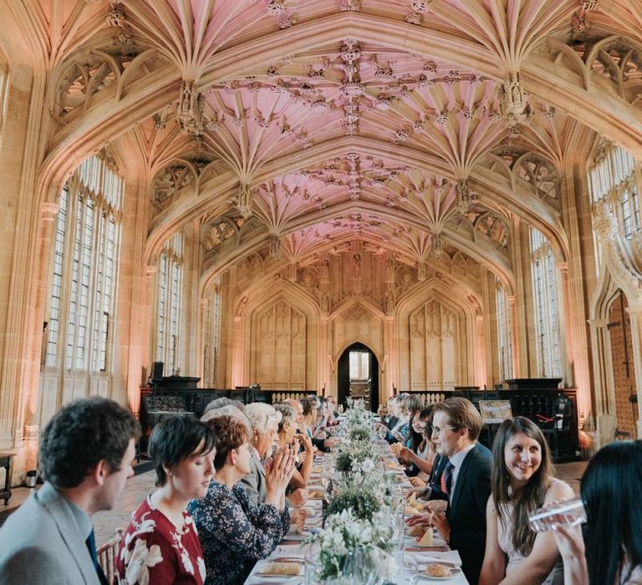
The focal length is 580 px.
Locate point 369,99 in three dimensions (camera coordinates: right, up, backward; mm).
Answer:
(1109, 4446, -13422)

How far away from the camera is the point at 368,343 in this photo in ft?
79.3

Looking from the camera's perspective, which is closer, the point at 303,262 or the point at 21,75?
the point at 21,75

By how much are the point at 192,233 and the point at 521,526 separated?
16999mm

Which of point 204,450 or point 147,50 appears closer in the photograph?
point 204,450

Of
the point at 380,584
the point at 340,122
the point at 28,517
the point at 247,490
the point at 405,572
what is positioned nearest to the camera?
the point at 28,517

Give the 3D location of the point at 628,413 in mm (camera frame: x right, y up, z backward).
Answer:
(6044, -2377, -11445)

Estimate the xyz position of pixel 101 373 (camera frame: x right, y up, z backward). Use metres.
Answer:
(-4.80, -1.76, -12.72)

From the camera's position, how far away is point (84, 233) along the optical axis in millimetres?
12047

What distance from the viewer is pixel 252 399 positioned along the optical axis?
17.4 metres

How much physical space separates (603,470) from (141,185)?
14135mm

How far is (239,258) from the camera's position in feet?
63.4

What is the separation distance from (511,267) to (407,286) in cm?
629

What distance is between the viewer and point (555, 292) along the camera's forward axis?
1552 cm

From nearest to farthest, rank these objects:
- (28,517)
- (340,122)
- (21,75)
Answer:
(28,517) → (21,75) → (340,122)

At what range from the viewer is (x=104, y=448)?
150 cm

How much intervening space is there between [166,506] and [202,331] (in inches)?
673

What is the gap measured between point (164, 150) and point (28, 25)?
4994 mm

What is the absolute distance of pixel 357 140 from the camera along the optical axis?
15.0 m

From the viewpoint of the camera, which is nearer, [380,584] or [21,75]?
[380,584]

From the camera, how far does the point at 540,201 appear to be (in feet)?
46.6

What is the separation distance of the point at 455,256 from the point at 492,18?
13.5 m

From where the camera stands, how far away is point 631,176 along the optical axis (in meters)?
11.1
